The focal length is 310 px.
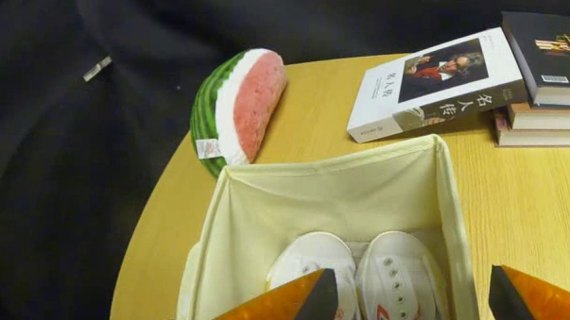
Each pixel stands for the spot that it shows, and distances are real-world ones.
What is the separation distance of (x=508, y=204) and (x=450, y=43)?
313 millimetres

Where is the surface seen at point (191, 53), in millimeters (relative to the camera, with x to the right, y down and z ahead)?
(-286, -318, 793)

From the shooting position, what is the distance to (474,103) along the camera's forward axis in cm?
32.6

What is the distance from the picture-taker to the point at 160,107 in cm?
91.4

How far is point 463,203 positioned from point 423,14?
49.5cm

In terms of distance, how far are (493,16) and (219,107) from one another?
0.60 m

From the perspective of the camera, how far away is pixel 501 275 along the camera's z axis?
10.6cm

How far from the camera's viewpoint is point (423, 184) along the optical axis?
0.744 feet

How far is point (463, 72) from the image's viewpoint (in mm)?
349

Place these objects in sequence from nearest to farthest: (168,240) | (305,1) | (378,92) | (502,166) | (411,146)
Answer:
(411,146) < (502,166) < (378,92) < (168,240) < (305,1)

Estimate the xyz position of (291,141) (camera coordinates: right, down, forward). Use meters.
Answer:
(0.011, -0.036, 0.528)

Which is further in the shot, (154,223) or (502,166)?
(154,223)

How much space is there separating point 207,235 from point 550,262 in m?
0.35

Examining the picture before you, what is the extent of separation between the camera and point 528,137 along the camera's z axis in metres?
0.32

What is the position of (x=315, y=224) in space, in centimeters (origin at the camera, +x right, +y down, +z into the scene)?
(2.8, 7.4, 30.8)

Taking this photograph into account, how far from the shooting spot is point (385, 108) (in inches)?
16.37

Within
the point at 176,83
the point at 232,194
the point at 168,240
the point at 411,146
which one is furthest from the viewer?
the point at 176,83

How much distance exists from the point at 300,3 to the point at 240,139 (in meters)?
0.40

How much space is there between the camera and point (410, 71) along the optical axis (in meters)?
0.44

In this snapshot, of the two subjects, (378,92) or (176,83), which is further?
(176,83)

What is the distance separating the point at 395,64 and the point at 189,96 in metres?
0.65

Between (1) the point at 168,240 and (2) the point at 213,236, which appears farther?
(1) the point at 168,240

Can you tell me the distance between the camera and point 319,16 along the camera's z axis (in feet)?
2.09
